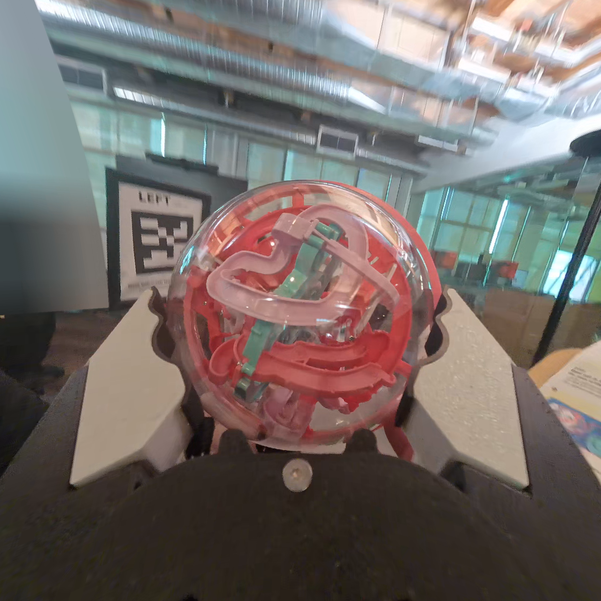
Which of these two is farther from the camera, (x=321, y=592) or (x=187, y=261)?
(x=187, y=261)

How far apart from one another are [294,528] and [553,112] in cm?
399.3

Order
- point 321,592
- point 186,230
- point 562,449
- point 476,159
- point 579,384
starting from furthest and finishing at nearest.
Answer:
point 476,159 → point 186,230 → point 579,384 → point 562,449 → point 321,592

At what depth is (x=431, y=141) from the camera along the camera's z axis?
3.577 metres

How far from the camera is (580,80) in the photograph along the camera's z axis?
86.44 inches

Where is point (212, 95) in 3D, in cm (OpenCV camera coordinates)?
(-144.0, -334.8, 412.1)

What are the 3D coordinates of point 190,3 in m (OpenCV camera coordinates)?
(-0.888, -2.400, 2.040)

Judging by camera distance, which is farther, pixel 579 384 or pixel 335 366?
pixel 579 384

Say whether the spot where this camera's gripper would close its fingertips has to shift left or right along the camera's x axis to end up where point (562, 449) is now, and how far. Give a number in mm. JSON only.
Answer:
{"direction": "right", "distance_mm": 60}

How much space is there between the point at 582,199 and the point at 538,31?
7.499 ft

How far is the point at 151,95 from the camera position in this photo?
3.741m

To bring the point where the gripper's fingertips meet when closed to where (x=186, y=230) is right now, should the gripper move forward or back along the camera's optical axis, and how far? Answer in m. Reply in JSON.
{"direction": "forward", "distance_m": 0.530}

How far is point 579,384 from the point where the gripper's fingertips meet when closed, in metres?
0.567

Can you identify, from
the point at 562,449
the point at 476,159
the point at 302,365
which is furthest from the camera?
the point at 476,159

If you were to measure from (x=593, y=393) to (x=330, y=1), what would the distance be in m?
2.993

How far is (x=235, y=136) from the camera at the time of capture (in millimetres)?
4482

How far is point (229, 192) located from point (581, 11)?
386.9 cm

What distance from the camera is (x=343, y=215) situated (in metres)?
0.123

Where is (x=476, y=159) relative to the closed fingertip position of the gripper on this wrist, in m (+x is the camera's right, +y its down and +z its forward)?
(2.545, -2.020, 3.487)

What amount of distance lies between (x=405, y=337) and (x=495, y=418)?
0.174 feet

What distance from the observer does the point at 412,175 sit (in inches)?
193.27

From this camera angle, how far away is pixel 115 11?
2.383 metres

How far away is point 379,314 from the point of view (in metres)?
0.116

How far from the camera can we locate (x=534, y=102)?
2.513 m

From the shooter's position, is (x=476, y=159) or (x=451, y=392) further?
(x=476, y=159)

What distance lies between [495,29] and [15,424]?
3580 millimetres

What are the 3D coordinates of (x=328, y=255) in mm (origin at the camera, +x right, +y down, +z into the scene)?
(13, -20, 116)
